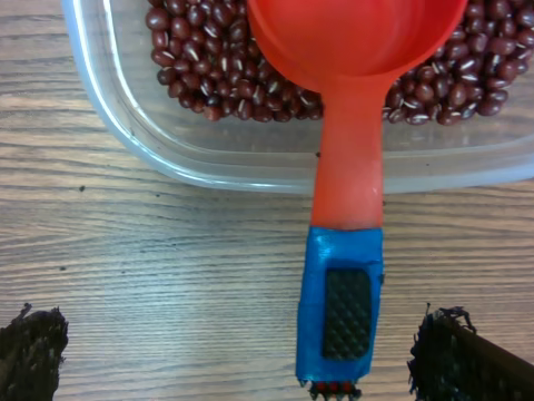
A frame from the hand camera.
What distance separates the orange scoop from the camera, in cm? Number only. Answer: 11.2
How far across, left or right, is the orange scoop from the jaws, in cm? Number only. Use signs: + is right. Answer: 3.0
